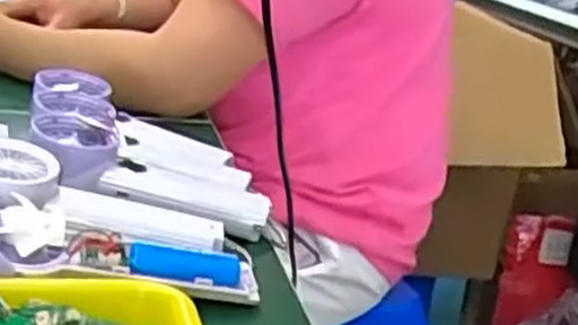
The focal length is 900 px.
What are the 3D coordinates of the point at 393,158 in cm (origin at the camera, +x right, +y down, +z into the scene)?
(11.1, -0.4, 99.8)

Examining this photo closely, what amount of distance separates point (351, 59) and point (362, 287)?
266 millimetres

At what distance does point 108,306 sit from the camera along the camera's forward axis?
1.550 feet

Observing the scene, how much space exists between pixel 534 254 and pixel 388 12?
88.2cm

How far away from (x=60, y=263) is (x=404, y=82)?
1.880 feet

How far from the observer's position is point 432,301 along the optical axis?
5.529 ft

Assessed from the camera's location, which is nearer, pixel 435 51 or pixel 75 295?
pixel 75 295

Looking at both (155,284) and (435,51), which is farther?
(435,51)

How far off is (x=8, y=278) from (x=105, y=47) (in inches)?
17.21

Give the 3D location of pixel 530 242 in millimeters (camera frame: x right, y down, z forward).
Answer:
(430, 145, 1693)

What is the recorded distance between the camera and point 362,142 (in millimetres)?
970

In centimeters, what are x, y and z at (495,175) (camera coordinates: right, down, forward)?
(34.0, 2.3, 156.5)

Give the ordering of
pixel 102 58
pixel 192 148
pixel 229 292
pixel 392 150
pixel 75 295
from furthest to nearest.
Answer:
pixel 392 150, pixel 102 58, pixel 192 148, pixel 229 292, pixel 75 295

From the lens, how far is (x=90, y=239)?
20.00 inches

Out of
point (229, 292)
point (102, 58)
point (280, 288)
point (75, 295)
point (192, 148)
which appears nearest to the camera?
point (75, 295)

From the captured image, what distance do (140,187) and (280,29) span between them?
1.048 feet

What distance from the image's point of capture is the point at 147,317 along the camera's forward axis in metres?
0.472

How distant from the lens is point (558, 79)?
153.4 cm

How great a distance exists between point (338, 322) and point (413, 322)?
0.163m

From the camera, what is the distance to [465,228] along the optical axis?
162.7 cm

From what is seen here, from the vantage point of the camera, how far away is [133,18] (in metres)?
1.125

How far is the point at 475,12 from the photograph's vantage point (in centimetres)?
152.5
